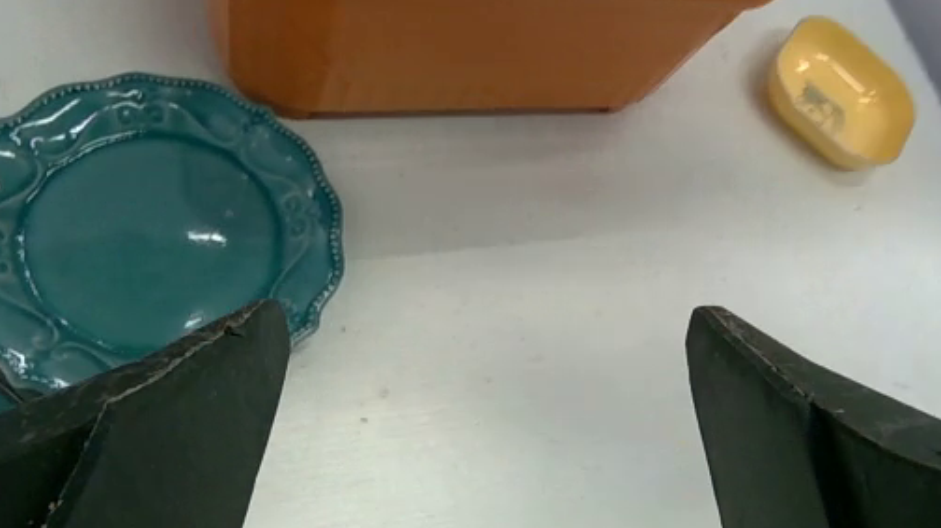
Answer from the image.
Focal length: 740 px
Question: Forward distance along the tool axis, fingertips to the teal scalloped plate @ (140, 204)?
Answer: ~19.8cm

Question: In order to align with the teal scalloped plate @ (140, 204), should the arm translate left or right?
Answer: left

